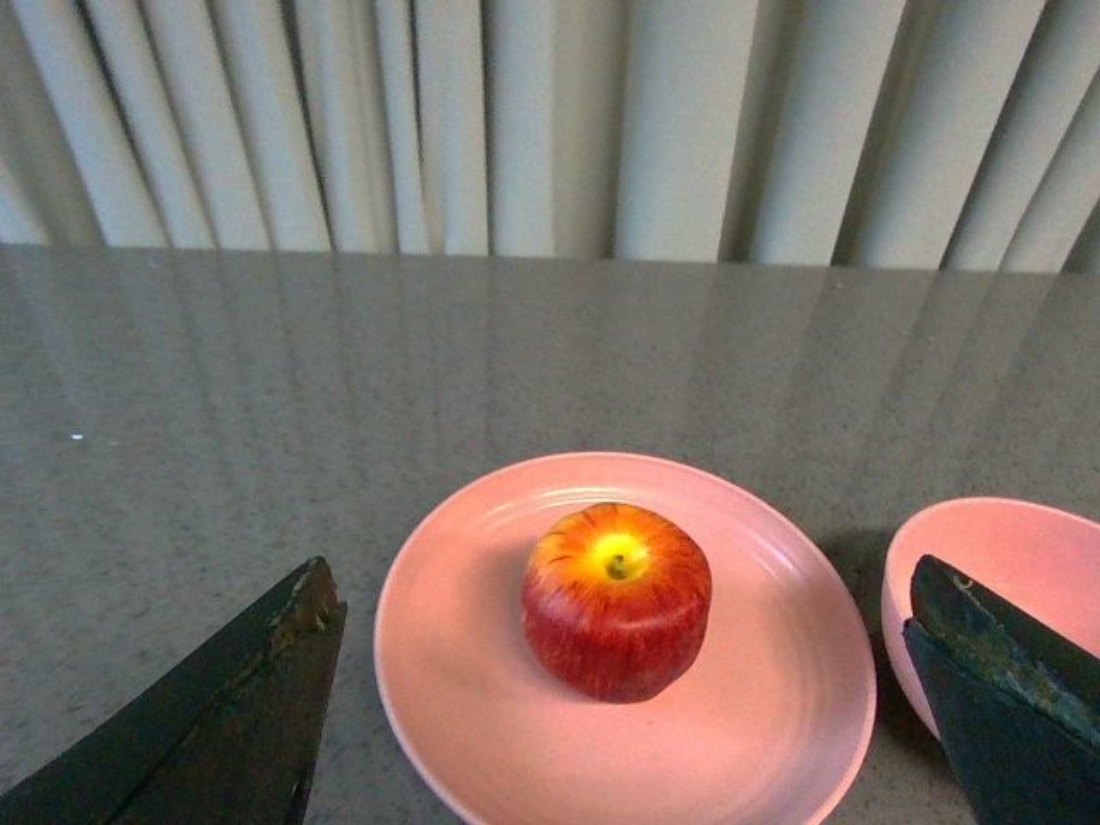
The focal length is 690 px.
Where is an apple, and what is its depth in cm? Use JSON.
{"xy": [616, 600], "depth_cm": 23.1}
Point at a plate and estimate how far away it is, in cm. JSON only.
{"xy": [774, 724], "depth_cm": 26.1}
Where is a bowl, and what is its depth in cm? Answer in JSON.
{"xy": [999, 561], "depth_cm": 30.2}
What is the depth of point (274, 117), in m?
0.54
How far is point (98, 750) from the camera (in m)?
0.06
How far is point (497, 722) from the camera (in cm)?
25.8
